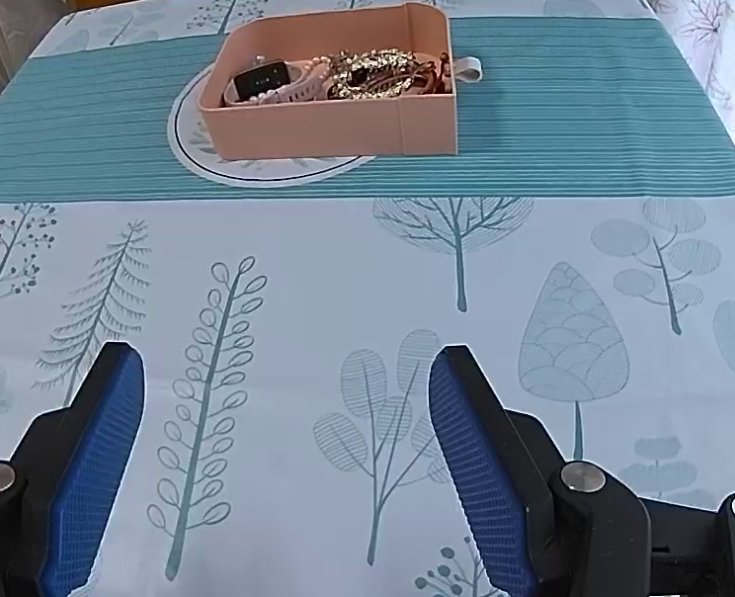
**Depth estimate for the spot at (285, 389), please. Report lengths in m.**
0.309 m.

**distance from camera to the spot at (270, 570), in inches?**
10.0 in.

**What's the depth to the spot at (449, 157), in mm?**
398 mm.

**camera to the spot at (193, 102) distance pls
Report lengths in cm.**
47.2 cm.

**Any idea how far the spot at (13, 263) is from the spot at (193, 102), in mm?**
201 mm.

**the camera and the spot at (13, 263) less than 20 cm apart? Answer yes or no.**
No.

